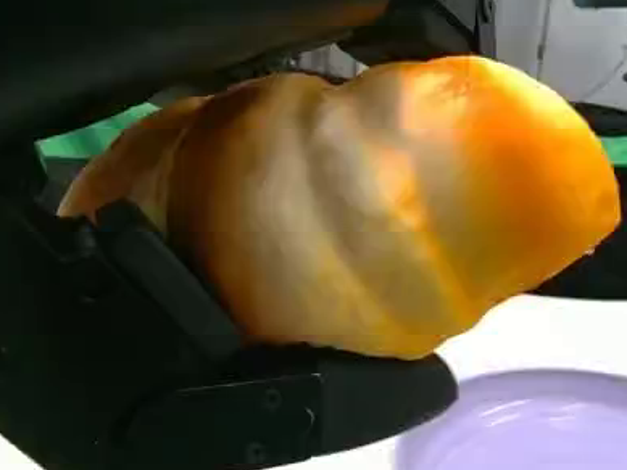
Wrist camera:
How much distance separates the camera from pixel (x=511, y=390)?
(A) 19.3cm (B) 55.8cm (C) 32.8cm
(C)
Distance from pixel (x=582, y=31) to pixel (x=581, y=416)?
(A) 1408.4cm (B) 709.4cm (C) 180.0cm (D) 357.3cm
(C)
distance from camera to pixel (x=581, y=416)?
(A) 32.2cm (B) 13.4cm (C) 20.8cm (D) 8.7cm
(A)
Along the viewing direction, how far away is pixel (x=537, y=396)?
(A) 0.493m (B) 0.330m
(B)
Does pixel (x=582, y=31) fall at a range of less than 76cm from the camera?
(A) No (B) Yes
(A)
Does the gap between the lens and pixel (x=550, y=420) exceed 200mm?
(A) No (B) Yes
(B)
